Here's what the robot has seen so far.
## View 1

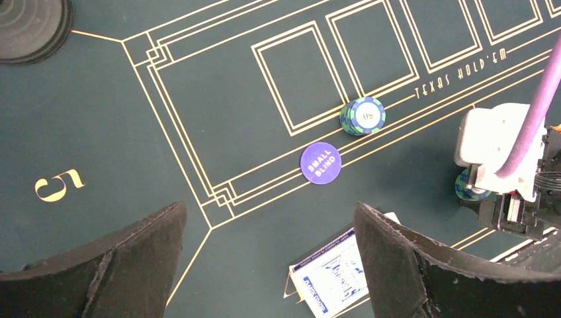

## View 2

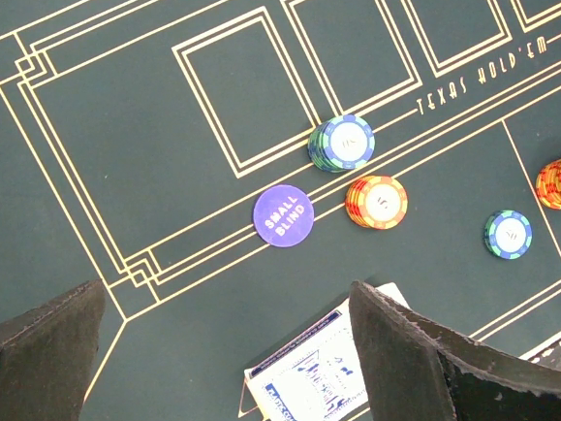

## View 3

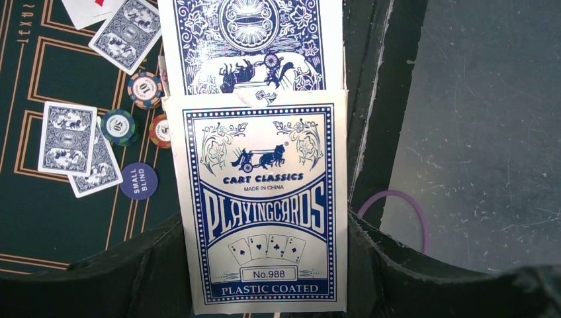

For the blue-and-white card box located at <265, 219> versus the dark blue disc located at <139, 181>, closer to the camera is the blue-and-white card box.
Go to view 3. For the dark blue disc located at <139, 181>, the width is 4.4 cm.
